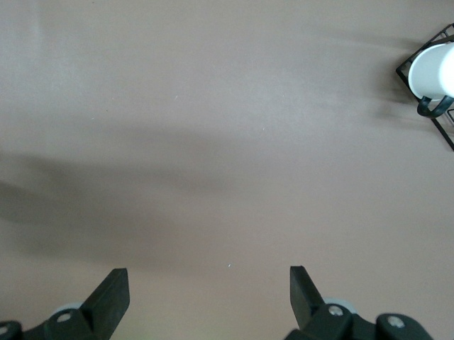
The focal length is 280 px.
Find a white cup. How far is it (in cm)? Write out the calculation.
Location: (430, 74)
Endpoints: (430, 47), (430, 98)
Size in the image = 98 − 47 = 51 px
Physical size ≈ 8.7 cm
Distance from the camera = focal length × physical size / size in the image = 280 × 8.7 / 51 = 47.8 cm
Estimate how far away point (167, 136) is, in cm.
58.8
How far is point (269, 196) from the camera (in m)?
0.607
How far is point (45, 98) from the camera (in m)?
0.580
